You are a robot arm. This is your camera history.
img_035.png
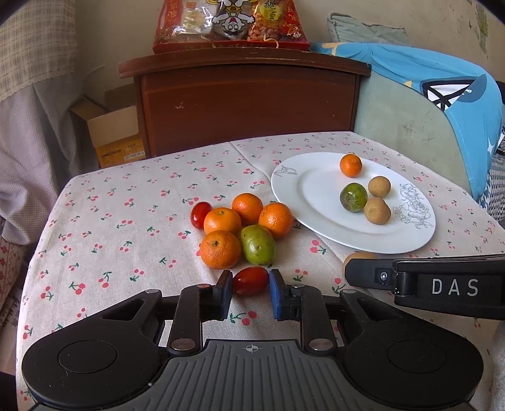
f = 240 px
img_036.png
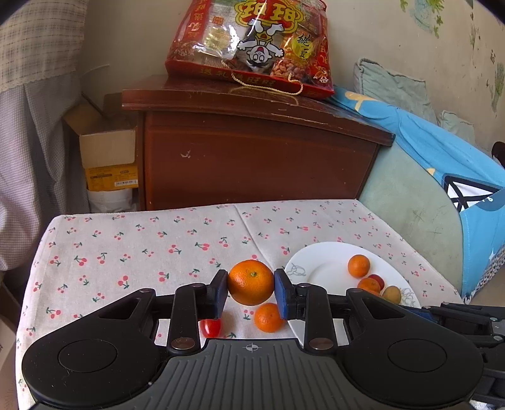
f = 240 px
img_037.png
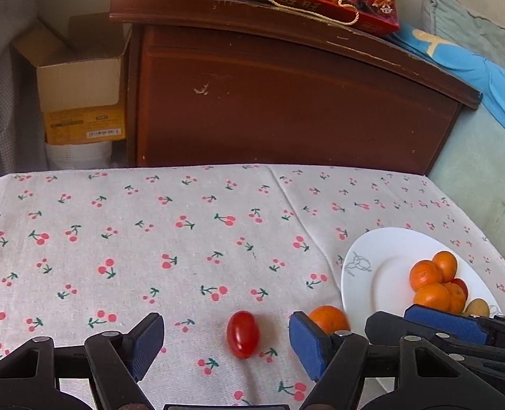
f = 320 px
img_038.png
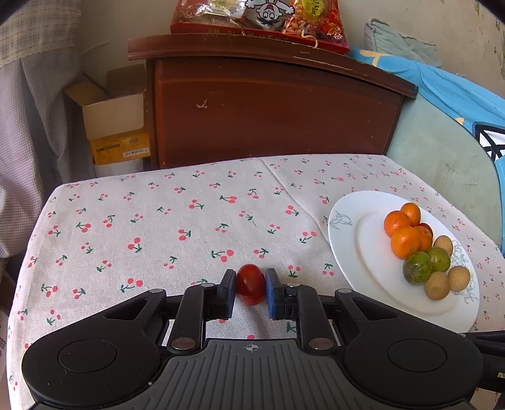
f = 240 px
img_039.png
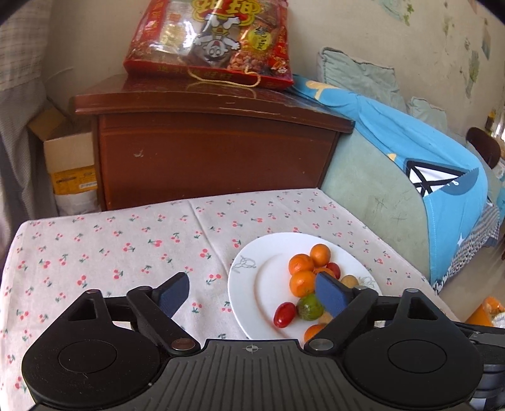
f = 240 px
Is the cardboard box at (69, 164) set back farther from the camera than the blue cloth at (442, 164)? Yes
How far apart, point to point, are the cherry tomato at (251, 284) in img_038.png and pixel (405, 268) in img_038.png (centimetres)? Around 13.9 centimetres
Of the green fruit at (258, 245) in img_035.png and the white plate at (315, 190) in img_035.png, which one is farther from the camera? The white plate
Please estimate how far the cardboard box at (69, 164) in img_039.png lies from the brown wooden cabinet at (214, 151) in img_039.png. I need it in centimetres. Around 30.6 centimetres
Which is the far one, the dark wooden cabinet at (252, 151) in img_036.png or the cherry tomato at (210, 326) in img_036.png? The dark wooden cabinet
